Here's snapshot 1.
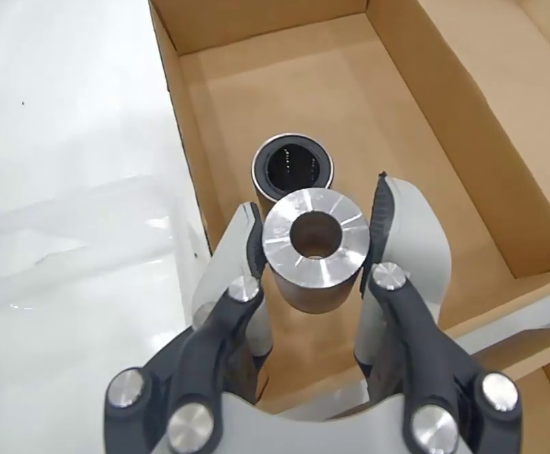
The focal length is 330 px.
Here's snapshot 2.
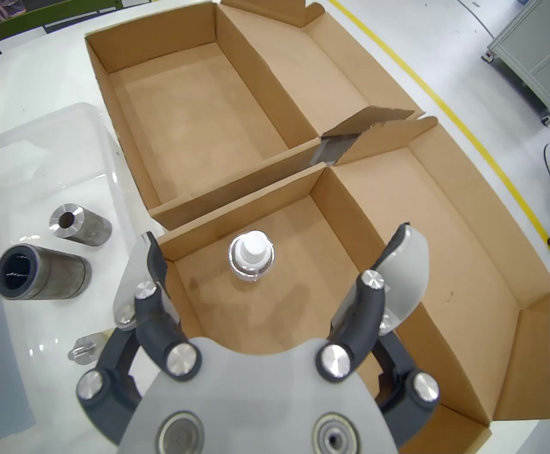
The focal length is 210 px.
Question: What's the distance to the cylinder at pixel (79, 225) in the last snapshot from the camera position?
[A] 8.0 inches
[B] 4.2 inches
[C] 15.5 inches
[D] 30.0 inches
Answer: [A] 8.0 inches

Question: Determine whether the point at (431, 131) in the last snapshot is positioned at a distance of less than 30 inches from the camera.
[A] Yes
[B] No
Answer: [A] Yes

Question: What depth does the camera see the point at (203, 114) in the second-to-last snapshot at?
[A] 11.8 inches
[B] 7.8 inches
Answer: [A] 11.8 inches

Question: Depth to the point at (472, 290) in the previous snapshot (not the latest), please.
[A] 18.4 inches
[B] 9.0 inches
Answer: [B] 9.0 inches

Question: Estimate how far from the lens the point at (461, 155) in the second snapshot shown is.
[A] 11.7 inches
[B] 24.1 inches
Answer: [A] 11.7 inches

